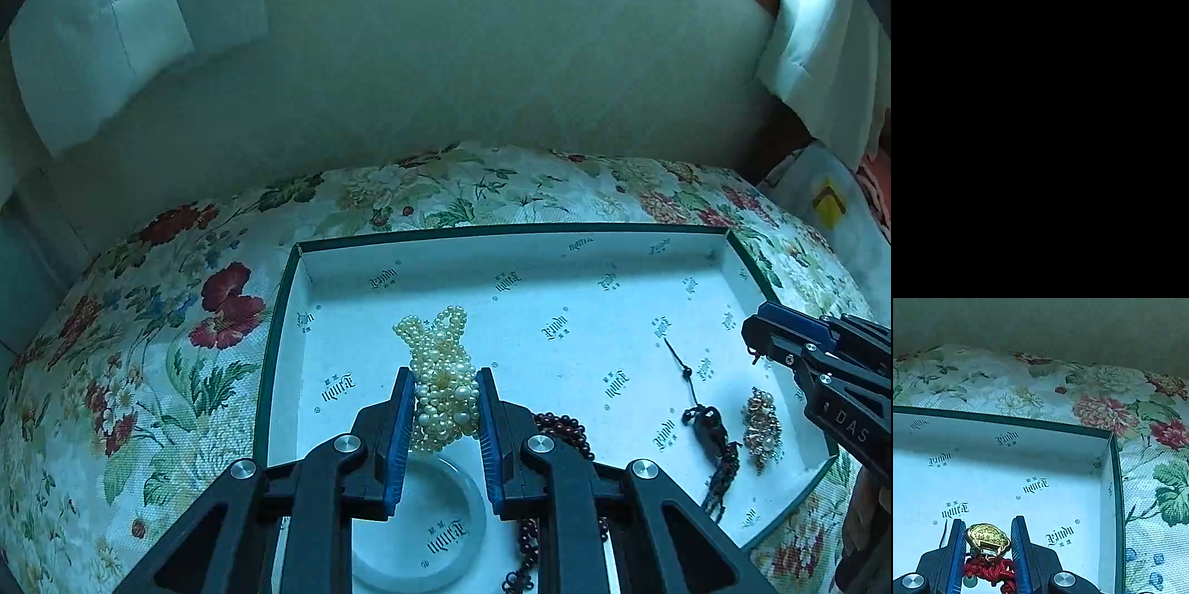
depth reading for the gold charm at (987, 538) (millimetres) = 114
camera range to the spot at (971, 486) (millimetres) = 196
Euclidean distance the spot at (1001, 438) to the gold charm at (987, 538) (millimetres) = 108
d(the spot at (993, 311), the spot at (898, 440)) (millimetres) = 269
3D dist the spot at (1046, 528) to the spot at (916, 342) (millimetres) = 382
